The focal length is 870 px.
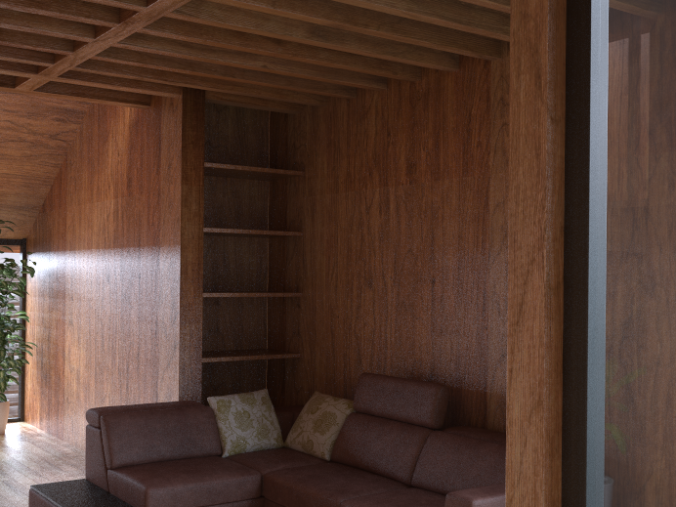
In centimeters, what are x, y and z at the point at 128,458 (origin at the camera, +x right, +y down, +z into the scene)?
(-104, 102, 425)

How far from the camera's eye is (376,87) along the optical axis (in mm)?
4735

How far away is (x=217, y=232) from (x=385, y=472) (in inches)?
69.7

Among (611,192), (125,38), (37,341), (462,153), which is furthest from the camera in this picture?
(37,341)

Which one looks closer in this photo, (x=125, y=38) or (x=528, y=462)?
(x=528, y=462)

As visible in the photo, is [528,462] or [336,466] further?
[336,466]

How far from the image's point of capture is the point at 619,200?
66.8 inches

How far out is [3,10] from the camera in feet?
11.7

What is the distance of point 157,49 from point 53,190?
10.4 ft

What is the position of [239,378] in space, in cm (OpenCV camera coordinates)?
(-64, 81, 560)

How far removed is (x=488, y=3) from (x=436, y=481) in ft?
6.62

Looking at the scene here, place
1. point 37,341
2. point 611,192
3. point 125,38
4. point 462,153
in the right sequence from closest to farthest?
point 611,192
point 125,38
point 462,153
point 37,341

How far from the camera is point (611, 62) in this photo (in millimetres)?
1724

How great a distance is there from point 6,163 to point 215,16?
3.50m

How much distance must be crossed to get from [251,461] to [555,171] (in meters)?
3.05

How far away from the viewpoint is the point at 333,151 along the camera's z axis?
17.0ft

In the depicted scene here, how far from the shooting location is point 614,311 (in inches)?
66.8

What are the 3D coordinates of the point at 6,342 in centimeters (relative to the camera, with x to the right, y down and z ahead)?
(-262, 70, 675)

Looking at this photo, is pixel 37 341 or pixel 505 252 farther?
pixel 37 341

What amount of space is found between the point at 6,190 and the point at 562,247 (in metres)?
5.80

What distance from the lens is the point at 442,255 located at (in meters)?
4.39

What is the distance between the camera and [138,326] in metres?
5.37

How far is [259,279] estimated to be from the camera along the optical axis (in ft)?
18.7
